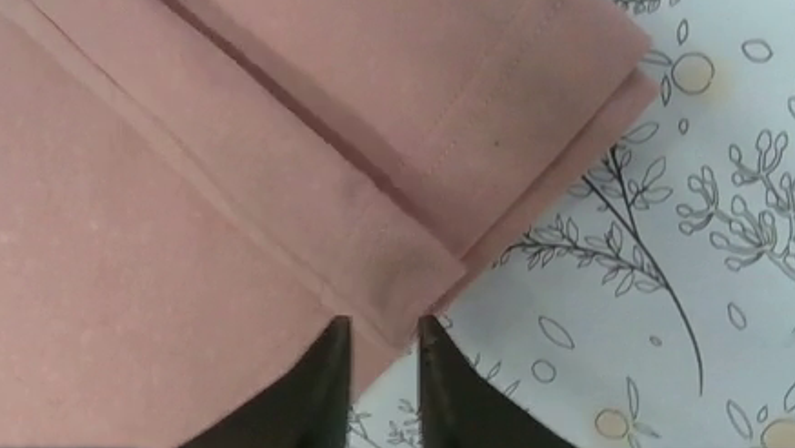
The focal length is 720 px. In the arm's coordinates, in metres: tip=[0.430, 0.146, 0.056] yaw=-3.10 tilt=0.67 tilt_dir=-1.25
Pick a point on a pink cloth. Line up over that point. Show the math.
Pink cloth: at (181, 86)
Spot straight below the gripper: (409, 291)
Error right in the image ≈ -0.061 m
Error up in the image ≈ 0.050 m
Image right, in the arm's axes = (cos(yaw), sin(yaw)) = (cos(-3.10), sin(-3.10)) = (-0.999, -0.042)
Image up, in the arm's axes = (-sin(yaw), cos(yaw)) = (0.042, -0.999)
Move = error right × image right + error up × image up = -0.061 × (-0.999, -0.042) + 0.050 × (0.042, -0.999) = (0.063, -0.047) m
Target = tip + move = (0.430, 0.146) + (0.063, -0.047) = (0.493, 0.099) m
Distance to move = √(0.063² + (-0.047)²) = 0.079 m
Lined up before moving (within 0.02 m)? 0.079 ≥ 0.02, so no
